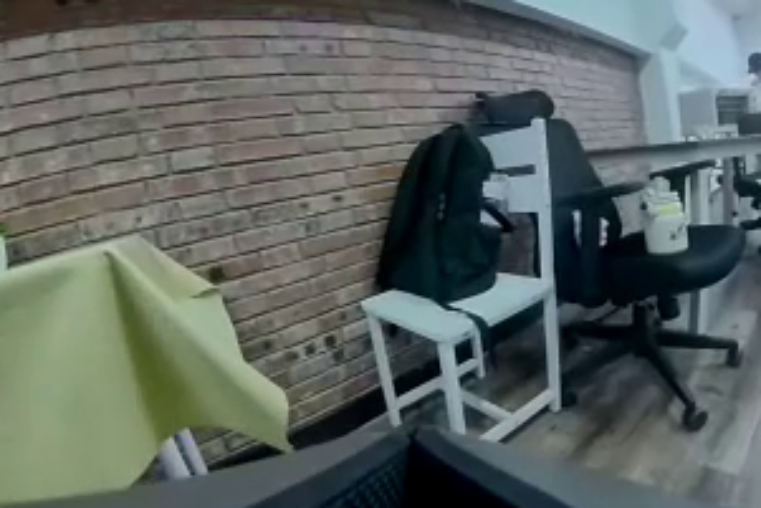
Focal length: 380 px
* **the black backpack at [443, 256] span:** 46.5 cm
